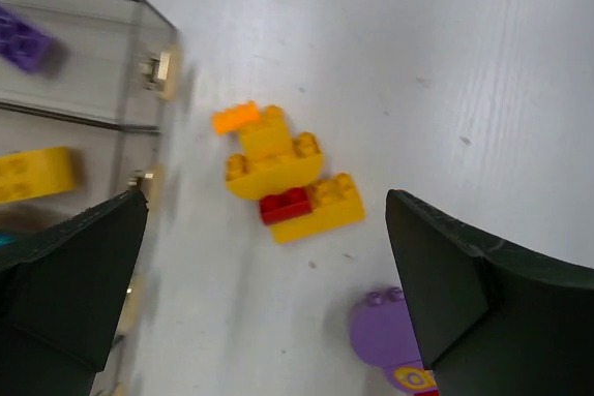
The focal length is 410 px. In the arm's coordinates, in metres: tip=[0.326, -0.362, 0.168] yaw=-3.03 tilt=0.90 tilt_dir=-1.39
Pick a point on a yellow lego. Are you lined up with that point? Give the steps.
Yellow lego: at (32, 174)
Going straight down, the gripper lands at: (283, 182)
Error right in the picture ≈ -0.168 m
Error up in the picture ≈ 0.006 m
Picture right, in the arm's axes = (cos(yaw), sin(yaw)) = (cos(-3.03), sin(-3.03)) = (-0.994, -0.111)
Picture up, in the arm's axes = (-sin(yaw), cos(yaw)) = (0.111, -0.994)
Move = error right × picture right + error up × picture up = -0.168 × (-0.994, -0.111) + 0.006 × (0.111, -0.994) = (0.168, 0.013) m
Target = tip + move = (0.326, -0.362) + (0.168, 0.013) = (0.494, -0.349) m
Length of the move = √(0.168² + 0.013²) = 0.169 m
Lined up (within 0.02 m)? 0.169 ≥ 0.02, so no
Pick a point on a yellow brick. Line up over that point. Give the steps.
Yellow brick: at (250, 180)
Going straight down, the gripper lands at: (283, 182)
Error right in the picture ≈ -0.020 m
Error up in the picture ≈ 0.001 m
Picture right, in the arm's axes = (cos(yaw), sin(yaw)) = (cos(-3.03), sin(-3.03)) = (-0.994, -0.111)
Picture up, in the arm's axes = (-sin(yaw), cos(yaw)) = (0.111, -0.994)
Move = error right × picture right + error up × picture up = -0.020 × (-0.994, -0.111) + 0.001 × (0.111, -0.994) = (0.020, 0.001) m
Target = tip + move = (0.326, -0.362) + (0.020, 0.001) = (0.346, -0.361) m
Length of the move = √(0.020² + 0.001²) = 0.02002 m
Lined up before moving (within 0.02 m)? 0.02002 ≥ 0.02, so no
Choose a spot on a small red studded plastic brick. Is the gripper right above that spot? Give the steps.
Small red studded plastic brick: at (292, 203)
Going straight down, the gripper lands at: (283, 182)
Error right in the picture ≈ 0.006 m
Error up in the picture ≈ -0.013 m
Picture right, in the arm's axes = (cos(yaw), sin(yaw)) = (cos(-3.03), sin(-3.03)) = (-0.994, -0.111)
Picture up, in the arm's axes = (-sin(yaw), cos(yaw)) = (0.111, -0.994)
Move = error right × picture right + error up × picture up = 0.006 × (-0.994, -0.111) + (-0.013) × (0.111, -0.994) = (-0.007, 0.012) m
Target = tip + move = (0.326, -0.362) + (-0.007, 0.012) = (0.319, -0.350) m
Length of the move = √((-0.007)² + 0.012²) = 0.014 m
Lined up (within 0.02 m)? 0.014 < 0.02, so yes
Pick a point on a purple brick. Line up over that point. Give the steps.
Purple brick: at (11, 37)
Going straight down, the gripper lands at: (283, 182)
Error right in the picture ≈ -0.194 m
Error up in the picture ≈ 0.102 m
Picture right, in the arm's axes = (cos(yaw), sin(yaw)) = (cos(-3.03), sin(-3.03)) = (-0.994, -0.111)
Picture up, in the arm's axes = (-sin(yaw), cos(yaw)) = (0.111, -0.994)
Move = error right × picture right + error up × picture up = -0.194 × (-0.994, -0.111) + 0.102 × (0.111, -0.994) = (0.204, -0.080) m
Target = tip + move = (0.326, -0.362) + (0.204, -0.080) = (0.530, -0.442) m
Length of the move = √(0.204² + (-0.080)²) = 0.219 m
Lined up before moving (within 0.02 m)? 0.219 ≥ 0.02, so no
